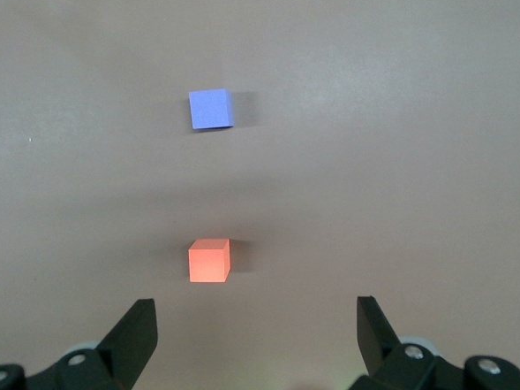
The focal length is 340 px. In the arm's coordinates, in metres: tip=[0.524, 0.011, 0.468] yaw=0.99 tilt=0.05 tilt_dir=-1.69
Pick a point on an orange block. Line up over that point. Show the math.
Orange block: pixel (209, 253)
Going straight down, the gripper lands at: (281, 176)
Gap right in the picture: about -0.125 m
Gap up in the picture: about -0.124 m
Picture right, in the arm's axes = (cos(yaw), sin(yaw)) = (cos(0.99), sin(0.99)) = (0.549, 0.836)
Picture up, in the arm's axes = (-sin(yaw), cos(yaw)) = (-0.836, 0.549)
Move = gap right * picture right + gap up * picture up = -0.125 * (0.549, 0.836) + (-0.124) * (-0.836, 0.549) = (0.035, -0.173) m
New position = tip + move = (0.524, 0.011) + (0.035, -0.173) = (0.559, -0.162) m
Length of the move = sqrt(0.035^2 + (-0.173)^2) = 0.177 m
Lined up before moving (within 0.02 m)? 0.177 >= 0.02, so no
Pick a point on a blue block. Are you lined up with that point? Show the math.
Blue block: pixel (211, 104)
Going straight down, the gripper lands at: (281, 176)
Gap right in the picture: about -0.110 m
Gap up in the picture: about 0.126 m
Picture right, in the arm's axes = (cos(yaw), sin(yaw)) = (cos(0.99), sin(0.99)) = (0.549, 0.836)
Picture up, in the arm's axes = (-sin(yaw), cos(yaw)) = (-0.836, 0.549)
Move = gap right * picture right + gap up * picture up = -0.110 * (0.549, 0.836) + 0.126 * (-0.836, 0.549) = (-0.166, -0.023) m
New position = tip + move = (0.524, 0.011) + (-0.166, -0.023) = (0.358, -0.012) m
Length of the move = sqrt((-0.166)^2 + (-0.023)^2) = 0.168 m
Lined up (within 0.02 m)? 0.168 >= 0.02, so no
